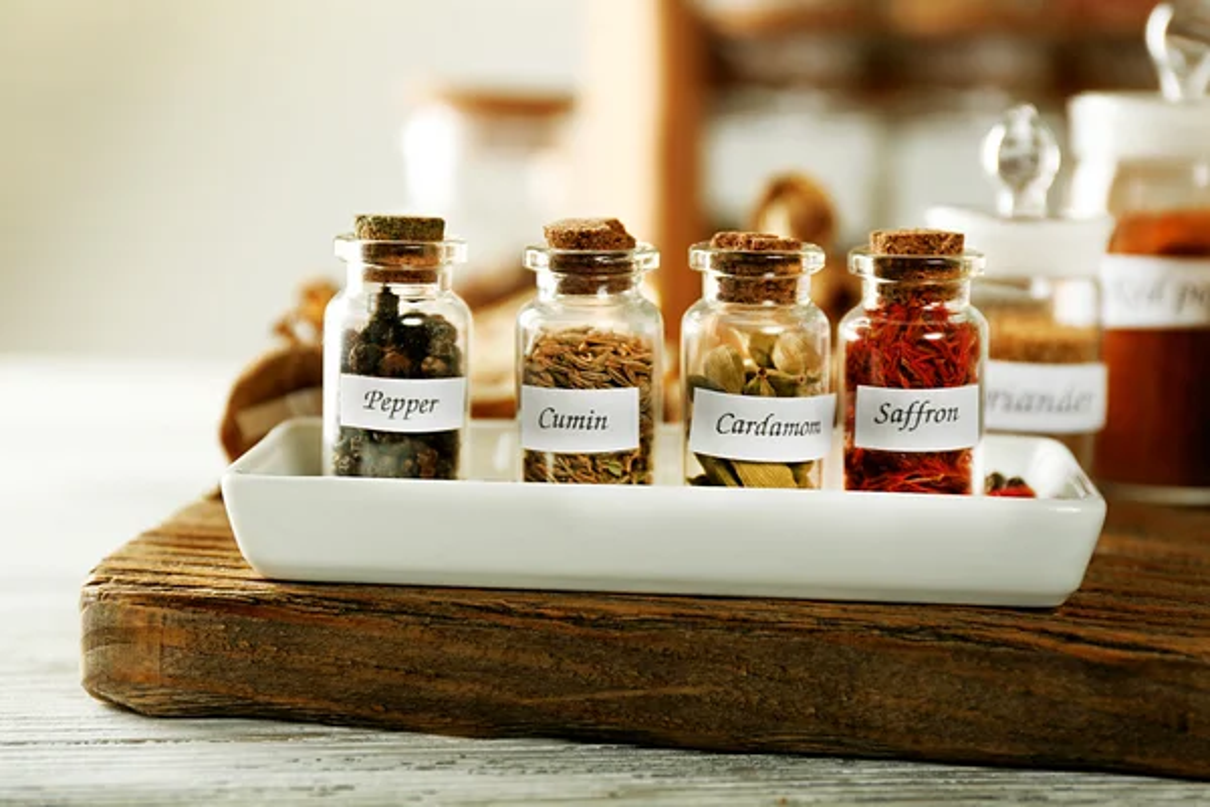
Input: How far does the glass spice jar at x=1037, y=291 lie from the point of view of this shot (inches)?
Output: It's 25.2in away.
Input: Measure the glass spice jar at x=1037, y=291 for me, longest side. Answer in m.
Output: About 0.098m.
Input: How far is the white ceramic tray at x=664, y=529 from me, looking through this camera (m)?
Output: I'd say 0.521m.
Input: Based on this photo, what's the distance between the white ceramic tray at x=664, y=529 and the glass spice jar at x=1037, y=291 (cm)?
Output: Looks like 16.8cm.
